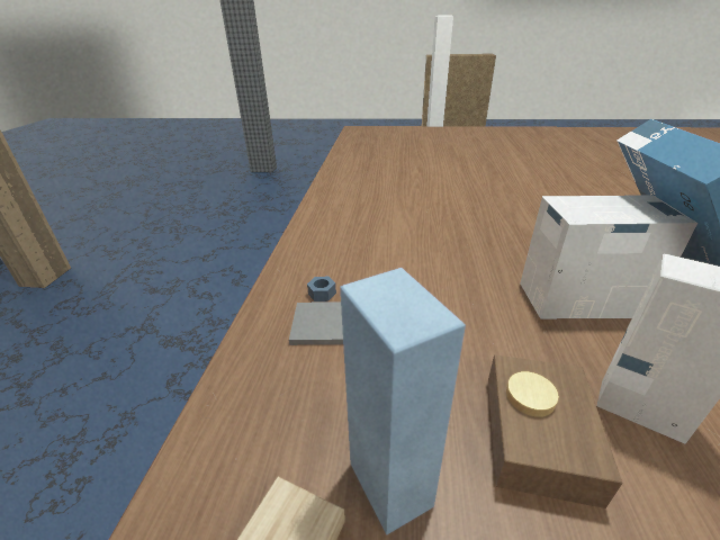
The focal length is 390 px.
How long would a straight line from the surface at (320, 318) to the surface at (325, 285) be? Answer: 5 cm.
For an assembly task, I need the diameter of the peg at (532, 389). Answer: 3 cm.
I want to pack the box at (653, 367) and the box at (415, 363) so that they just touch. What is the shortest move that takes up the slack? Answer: 15 cm.
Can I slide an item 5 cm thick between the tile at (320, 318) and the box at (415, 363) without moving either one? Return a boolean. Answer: True
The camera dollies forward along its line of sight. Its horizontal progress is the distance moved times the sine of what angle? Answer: 57°.
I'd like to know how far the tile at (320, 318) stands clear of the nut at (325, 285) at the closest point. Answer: 1 cm.
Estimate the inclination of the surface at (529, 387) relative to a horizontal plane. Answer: 0°.
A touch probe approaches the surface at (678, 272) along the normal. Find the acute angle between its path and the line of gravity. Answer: 1°.
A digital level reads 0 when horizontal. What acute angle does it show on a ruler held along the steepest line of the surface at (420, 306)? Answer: 0°.
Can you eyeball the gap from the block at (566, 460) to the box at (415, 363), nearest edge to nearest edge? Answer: 4 cm.
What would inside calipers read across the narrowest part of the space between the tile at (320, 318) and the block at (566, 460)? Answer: 12 cm.
